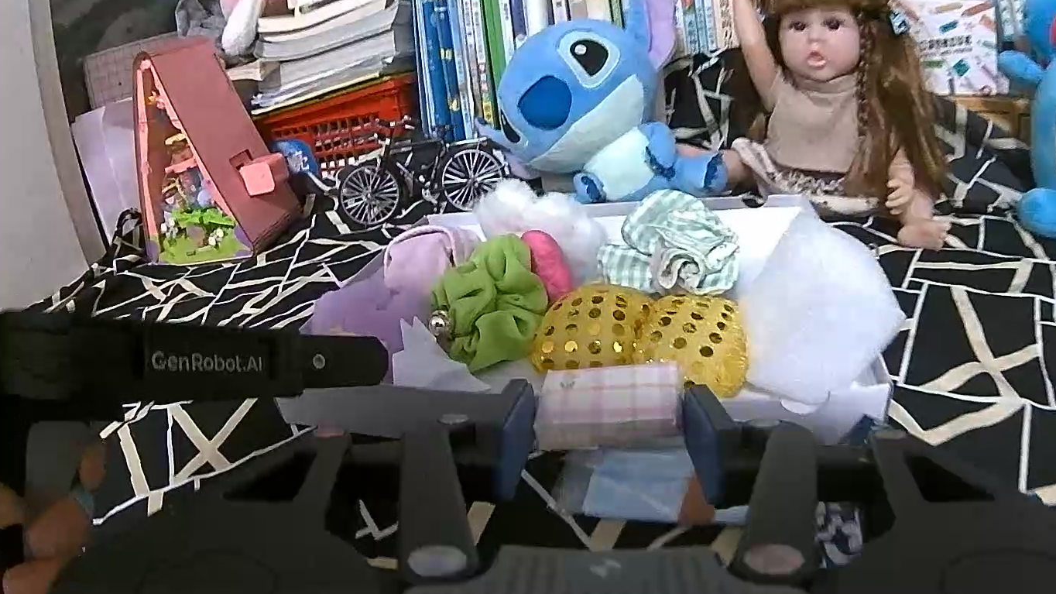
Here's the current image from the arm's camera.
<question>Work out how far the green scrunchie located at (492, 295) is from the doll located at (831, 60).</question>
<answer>Around 30.5 centimetres.</answer>
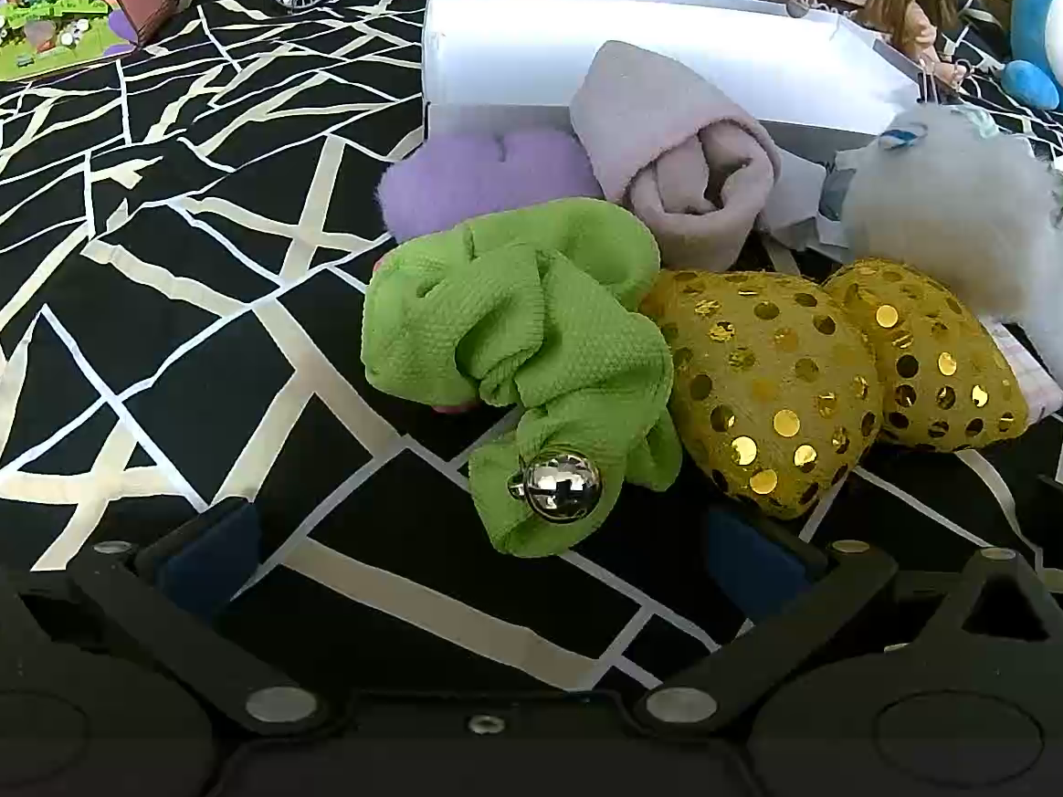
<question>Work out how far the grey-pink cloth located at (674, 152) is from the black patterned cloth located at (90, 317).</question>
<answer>Around 19.4 centimetres.</answer>
